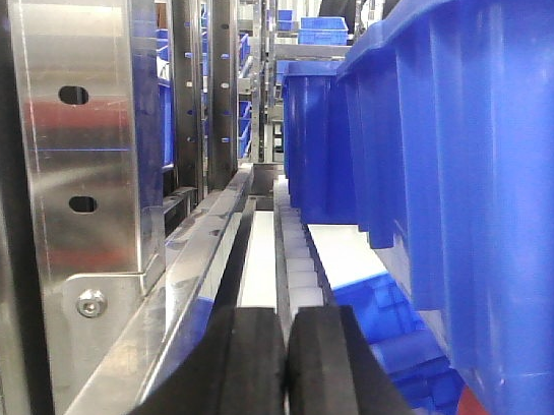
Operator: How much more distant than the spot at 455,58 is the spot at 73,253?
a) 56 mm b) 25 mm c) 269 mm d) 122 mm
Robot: a
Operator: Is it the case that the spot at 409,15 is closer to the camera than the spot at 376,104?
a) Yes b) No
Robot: a
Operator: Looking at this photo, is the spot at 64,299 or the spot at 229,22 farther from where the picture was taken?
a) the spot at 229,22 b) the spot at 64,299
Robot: a
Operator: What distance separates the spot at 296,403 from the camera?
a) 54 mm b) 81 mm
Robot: b
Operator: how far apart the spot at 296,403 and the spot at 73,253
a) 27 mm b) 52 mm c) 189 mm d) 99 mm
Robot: c
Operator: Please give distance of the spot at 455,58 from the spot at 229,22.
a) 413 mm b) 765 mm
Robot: b
